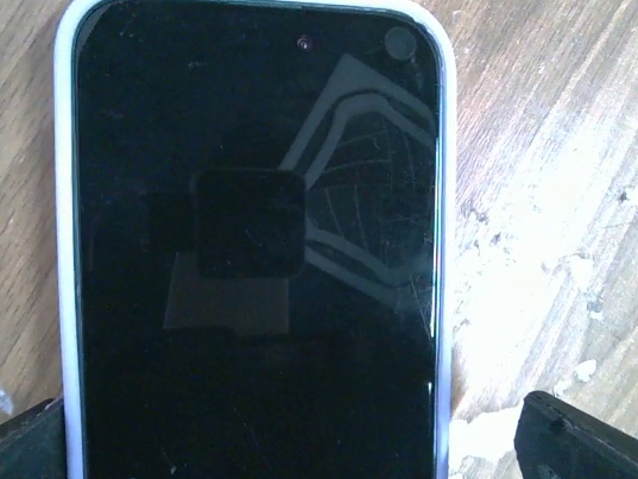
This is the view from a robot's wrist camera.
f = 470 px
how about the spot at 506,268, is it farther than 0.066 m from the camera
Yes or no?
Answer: Yes
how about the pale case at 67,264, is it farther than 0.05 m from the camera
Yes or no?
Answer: Yes
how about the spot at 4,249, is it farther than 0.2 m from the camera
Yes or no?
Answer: No
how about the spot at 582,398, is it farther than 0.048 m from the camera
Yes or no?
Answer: Yes
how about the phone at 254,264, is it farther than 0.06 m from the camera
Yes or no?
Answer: Yes
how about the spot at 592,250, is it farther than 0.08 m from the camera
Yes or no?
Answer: Yes
